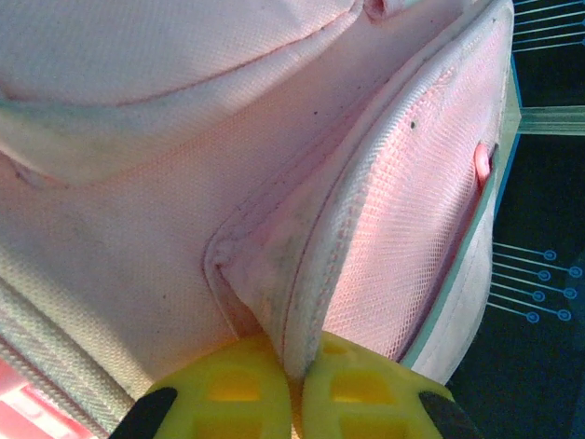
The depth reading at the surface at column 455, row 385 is 63 centimetres.
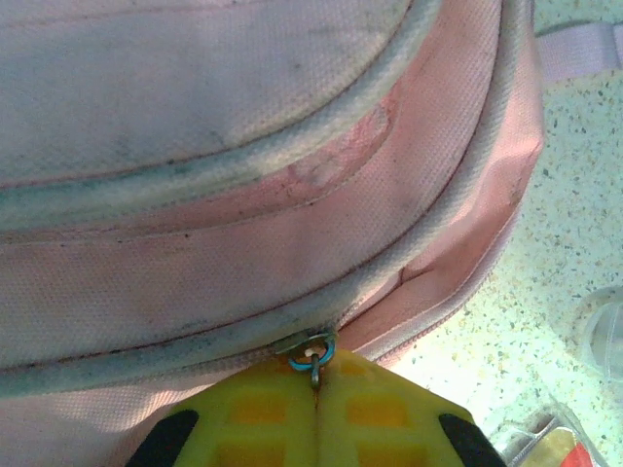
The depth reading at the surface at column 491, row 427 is 19 centimetres.
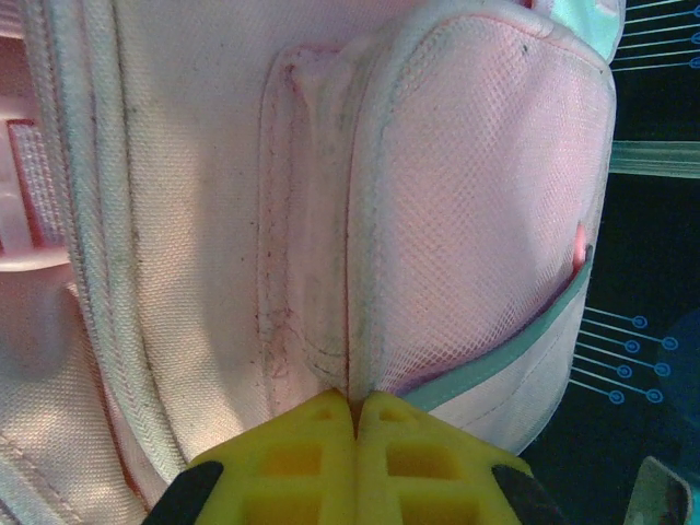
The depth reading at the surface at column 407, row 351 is 10 centimetres.
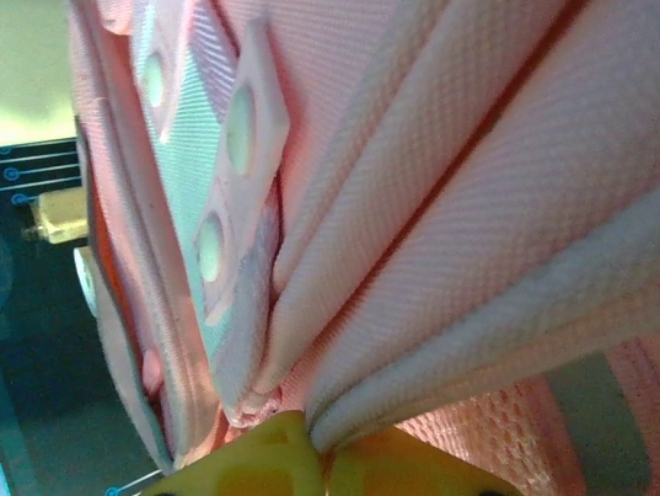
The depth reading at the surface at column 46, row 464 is 62 centimetres.
